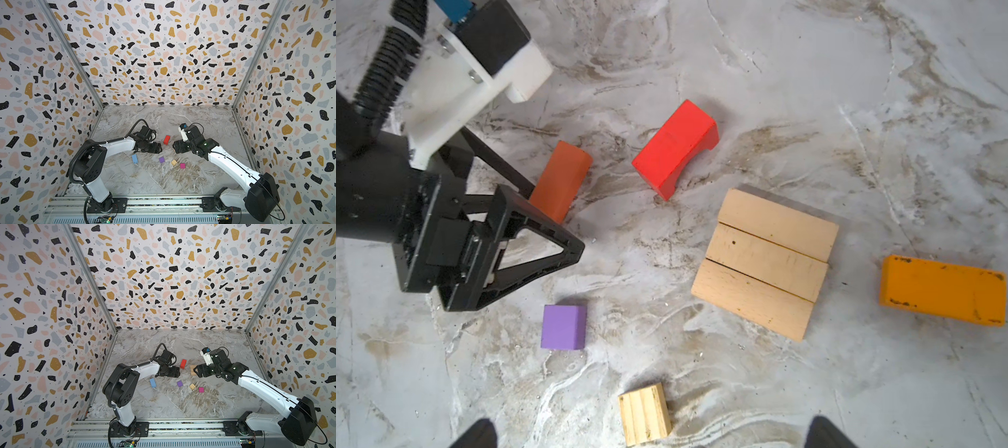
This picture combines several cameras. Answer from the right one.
range to the orange block near 943,289 - 21 centimeters
object width the orange block near 943,289 - 3 centimeters
